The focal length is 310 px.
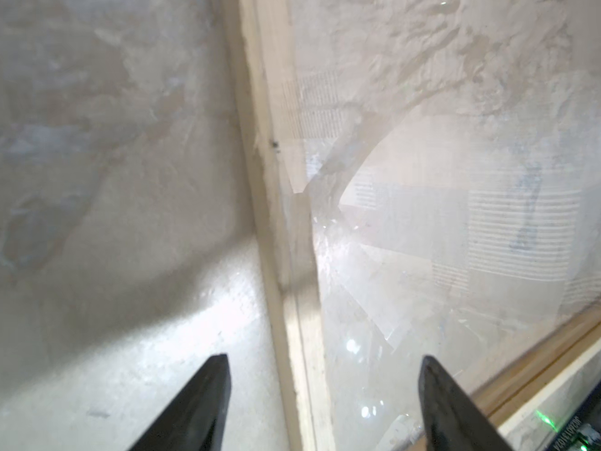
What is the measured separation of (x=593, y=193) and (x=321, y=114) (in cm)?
24.6

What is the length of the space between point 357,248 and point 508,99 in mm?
115

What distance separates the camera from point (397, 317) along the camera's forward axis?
6.39 inches

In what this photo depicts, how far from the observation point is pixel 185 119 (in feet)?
0.317

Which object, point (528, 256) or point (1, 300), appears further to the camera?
point (528, 256)

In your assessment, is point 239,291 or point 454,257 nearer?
point 239,291

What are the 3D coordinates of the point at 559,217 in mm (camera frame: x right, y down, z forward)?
(187, -5, 208)

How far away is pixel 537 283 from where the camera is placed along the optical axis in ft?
0.719

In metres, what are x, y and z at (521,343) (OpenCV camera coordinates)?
(0.170, 0.084, 0.231)

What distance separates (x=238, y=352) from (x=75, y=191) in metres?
0.078

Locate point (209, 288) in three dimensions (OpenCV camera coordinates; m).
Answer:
(-0.033, 0.021, 0.116)

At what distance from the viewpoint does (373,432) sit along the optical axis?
0.180 meters

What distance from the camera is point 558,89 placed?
17.1cm

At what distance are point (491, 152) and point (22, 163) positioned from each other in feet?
0.641

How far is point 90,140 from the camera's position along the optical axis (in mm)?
89

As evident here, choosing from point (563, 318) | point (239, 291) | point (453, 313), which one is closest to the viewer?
point (239, 291)

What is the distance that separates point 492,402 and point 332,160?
0.701 feet

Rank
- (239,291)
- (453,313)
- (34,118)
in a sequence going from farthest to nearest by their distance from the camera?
(453,313), (239,291), (34,118)

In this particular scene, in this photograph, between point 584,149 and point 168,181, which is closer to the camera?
point 168,181

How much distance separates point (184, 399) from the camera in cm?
8.1

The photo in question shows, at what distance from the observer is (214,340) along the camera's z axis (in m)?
0.122

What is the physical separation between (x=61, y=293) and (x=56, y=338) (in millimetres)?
14

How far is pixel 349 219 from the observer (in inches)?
5.21
